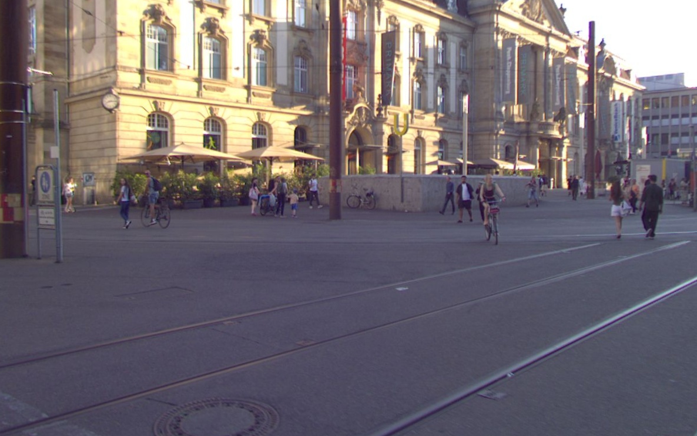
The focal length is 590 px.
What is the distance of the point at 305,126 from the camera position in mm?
42624

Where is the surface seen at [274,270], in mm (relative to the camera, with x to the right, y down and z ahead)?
(-1289, 876, 10236)

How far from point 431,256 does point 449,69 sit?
155 ft

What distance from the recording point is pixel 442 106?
56.5 meters

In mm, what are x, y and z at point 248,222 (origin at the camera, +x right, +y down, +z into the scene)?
(-3872, 159, 22640)

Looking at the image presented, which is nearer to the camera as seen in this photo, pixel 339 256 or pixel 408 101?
pixel 339 256

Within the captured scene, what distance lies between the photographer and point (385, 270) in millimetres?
10108

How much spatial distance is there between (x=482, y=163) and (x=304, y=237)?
38713 millimetres

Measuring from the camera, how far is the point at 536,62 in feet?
219

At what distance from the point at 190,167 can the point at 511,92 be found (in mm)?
35478

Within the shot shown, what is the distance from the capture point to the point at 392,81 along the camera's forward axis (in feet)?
154

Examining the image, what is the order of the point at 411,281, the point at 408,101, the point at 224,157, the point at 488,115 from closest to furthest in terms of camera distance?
the point at 411,281, the point at 224,157, the point at 408,101, the point at 488,115

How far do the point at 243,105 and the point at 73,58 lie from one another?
10.7 metres

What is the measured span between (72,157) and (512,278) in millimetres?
32999

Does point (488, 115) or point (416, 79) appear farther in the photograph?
point (488, 115)

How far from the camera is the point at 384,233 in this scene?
1831 cm

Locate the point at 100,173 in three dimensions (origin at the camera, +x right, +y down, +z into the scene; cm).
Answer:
(-1425, -245, 3339)

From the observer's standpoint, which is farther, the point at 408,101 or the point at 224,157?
the point at 408,101

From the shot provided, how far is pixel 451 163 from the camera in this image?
50.0 metres

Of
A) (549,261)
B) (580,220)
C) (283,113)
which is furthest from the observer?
(283,113)

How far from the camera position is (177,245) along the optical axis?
1455cm

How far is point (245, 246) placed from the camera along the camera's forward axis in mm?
14366

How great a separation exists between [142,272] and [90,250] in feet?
12.3
